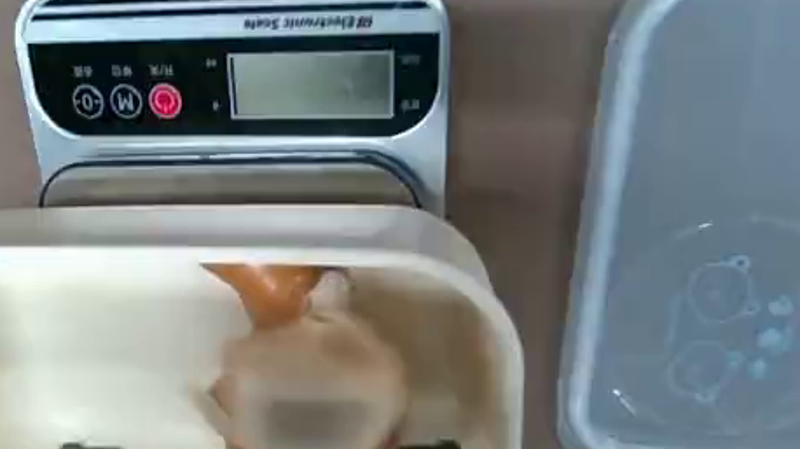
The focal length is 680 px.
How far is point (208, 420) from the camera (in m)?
0.26
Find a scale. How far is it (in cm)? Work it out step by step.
Position in the image: (268, 89)
Endpoints: (25, 91), (448, 91)
Size in pixels = 448 − 25 = 423 px
Physical size ≈ 14.7 cm
Distance from the camera = focal length × physical size ÷ size in pixels = 680 × 14.7 ÷ 423 = 23.6 cm
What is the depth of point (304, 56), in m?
0.22
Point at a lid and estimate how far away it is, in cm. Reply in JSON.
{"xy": [713, 336], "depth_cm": 24.9}
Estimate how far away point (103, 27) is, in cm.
22.5
